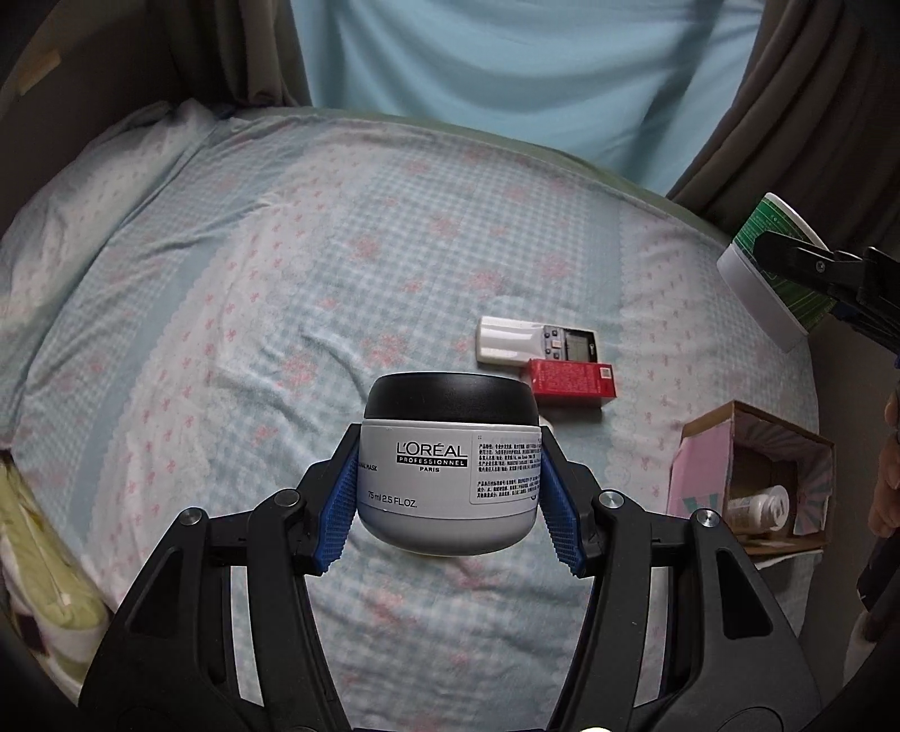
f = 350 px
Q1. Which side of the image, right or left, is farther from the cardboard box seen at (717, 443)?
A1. left

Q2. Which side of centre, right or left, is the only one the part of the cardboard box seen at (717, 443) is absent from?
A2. left

